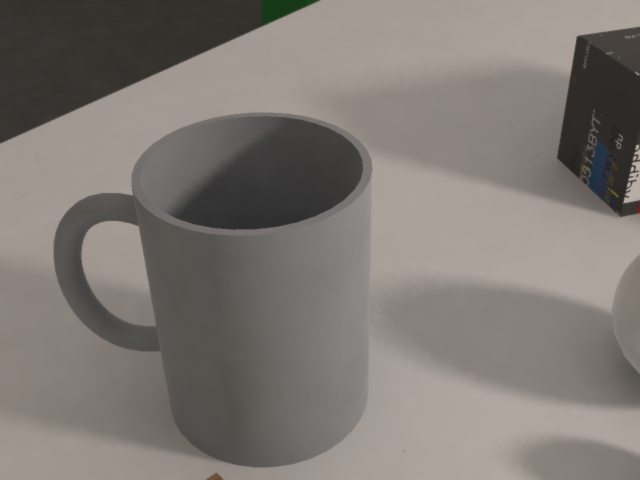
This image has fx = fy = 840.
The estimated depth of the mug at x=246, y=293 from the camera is 26 cm.
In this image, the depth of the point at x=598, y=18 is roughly 65 cm.
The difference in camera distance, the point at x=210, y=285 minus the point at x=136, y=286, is -13 cm.
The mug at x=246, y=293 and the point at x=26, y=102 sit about 182 cm from each other.
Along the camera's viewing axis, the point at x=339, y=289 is 27 cm out.
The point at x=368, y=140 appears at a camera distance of 50 cm.
